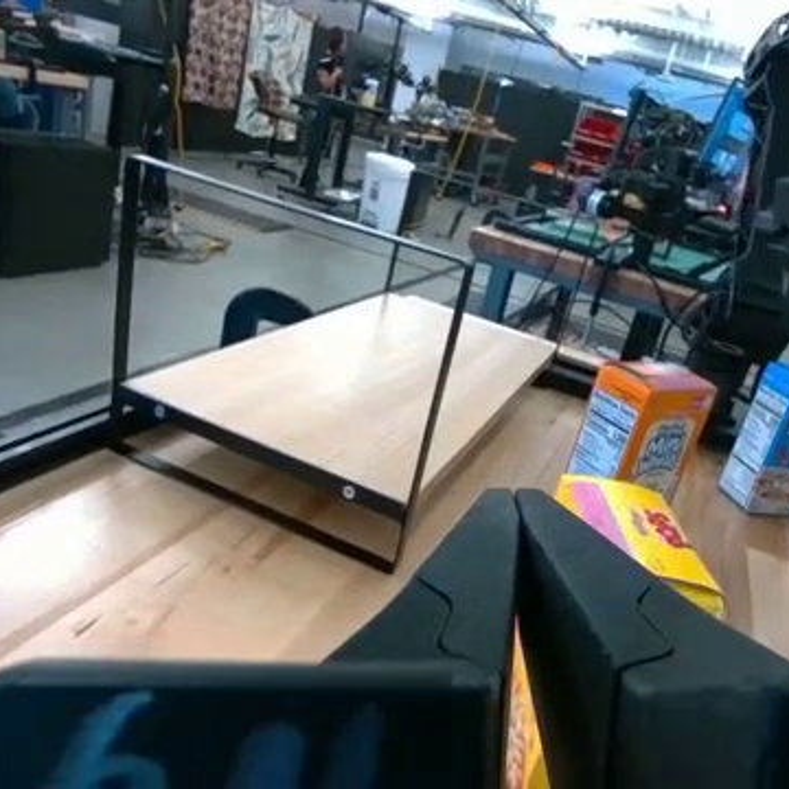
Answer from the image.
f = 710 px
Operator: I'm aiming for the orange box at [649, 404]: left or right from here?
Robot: right
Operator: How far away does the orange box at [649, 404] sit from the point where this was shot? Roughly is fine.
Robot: around 44 centimetres
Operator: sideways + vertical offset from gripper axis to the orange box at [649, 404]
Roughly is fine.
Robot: right by 11 centimetres, down by 10 centimetres
